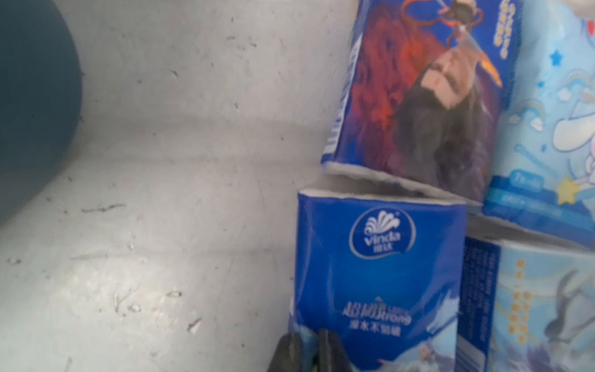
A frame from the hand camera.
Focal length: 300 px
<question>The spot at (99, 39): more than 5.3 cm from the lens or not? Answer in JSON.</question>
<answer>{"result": true}</answer>
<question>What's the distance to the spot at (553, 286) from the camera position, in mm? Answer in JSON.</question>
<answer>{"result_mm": 97}</answer>
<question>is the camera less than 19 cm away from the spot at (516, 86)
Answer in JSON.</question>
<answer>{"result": true}</answer>
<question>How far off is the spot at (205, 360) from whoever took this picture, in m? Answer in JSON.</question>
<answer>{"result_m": 0.111}</answer>
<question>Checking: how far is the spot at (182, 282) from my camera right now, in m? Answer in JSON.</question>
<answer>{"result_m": 0.109}</answer>
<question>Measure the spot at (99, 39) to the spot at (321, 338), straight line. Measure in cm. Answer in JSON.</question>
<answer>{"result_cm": 11.6}</answer>
